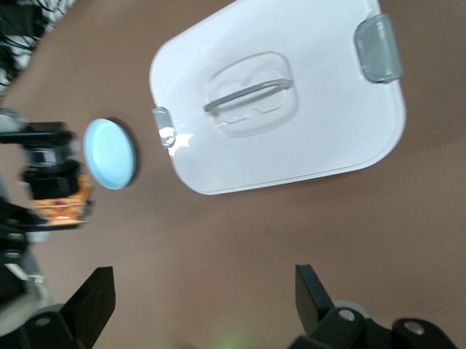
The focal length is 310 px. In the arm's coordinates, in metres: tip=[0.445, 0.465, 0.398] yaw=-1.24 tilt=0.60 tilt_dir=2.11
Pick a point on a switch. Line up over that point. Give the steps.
Switch: pixel (65, 207)
Spot straight below the gripper: (330, 168)
Gap right in the picture ≈ -0.228 m
Gap up in the picture ≈ -0.029 m
Picture right, in the arm's axes = (cos(yaw), sin(yaw)) = (cos(-1.24), sin(-1.24)) = (0.325, -0.946)
Picture up, in the arm's axes = (-sin(yaw), cos(yaw)) = (0.946, 0.325)
Move = gap right × picture right + gap up × picture up = -0.228 × (0.325, -0.946) + (-0.029) × (0.946, 0.325) = (-0.102, 0.206) m
Target = tip + move = (0.445, 0.465) + (-0.102, 0.206) = (0.343, 0.671) m
Distance to move = √((-0.102)² + 0.206²) = 0.230 m
Already lined up (within 0.02 m)? 0.230 ≥ 0.02, so no
